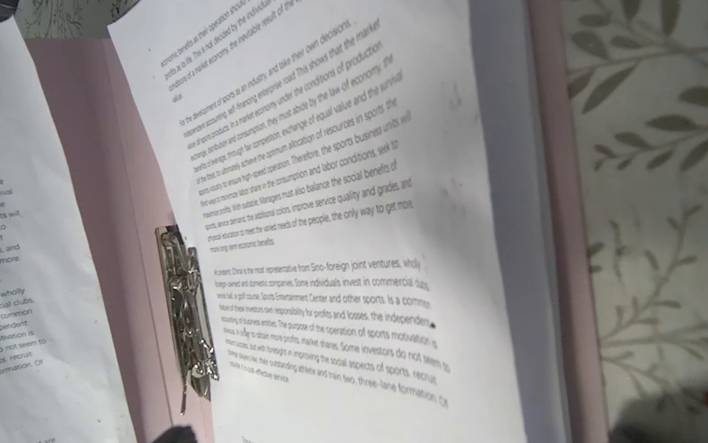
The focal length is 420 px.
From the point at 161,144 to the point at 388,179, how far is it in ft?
0.521

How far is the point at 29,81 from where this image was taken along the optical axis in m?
0.269

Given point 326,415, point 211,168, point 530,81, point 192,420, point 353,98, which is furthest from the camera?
point 192,420

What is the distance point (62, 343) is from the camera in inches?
11.16

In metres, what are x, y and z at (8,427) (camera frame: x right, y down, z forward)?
(-0.200, 0.113, 0.278)

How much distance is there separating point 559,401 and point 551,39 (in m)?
0.080

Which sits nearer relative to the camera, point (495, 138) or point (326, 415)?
point (495, 138)

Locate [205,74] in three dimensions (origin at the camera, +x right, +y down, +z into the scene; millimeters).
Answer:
(-64, -61, 195)

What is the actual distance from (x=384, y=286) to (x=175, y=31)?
0.519 feet

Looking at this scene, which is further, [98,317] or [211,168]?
[98,317]

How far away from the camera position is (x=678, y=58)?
0.072 meters

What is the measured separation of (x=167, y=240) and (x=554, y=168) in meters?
0.222

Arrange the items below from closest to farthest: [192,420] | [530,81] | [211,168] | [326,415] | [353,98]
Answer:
[530,81] → [353,98] → [326,415] → [211,168] → [192,420]

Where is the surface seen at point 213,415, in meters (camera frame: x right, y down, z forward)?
(-0.075, 0.099, 0.246)

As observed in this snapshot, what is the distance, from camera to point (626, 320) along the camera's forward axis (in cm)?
8.5

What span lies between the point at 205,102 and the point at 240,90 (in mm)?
31

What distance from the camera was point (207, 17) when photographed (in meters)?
0.187

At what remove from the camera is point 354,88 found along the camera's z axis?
130 millimetres

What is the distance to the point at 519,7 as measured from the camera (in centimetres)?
9.2

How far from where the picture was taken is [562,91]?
3.48 inches

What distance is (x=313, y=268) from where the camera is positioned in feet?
0.517

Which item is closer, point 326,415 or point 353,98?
point 353,98

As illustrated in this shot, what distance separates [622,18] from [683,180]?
33 mm
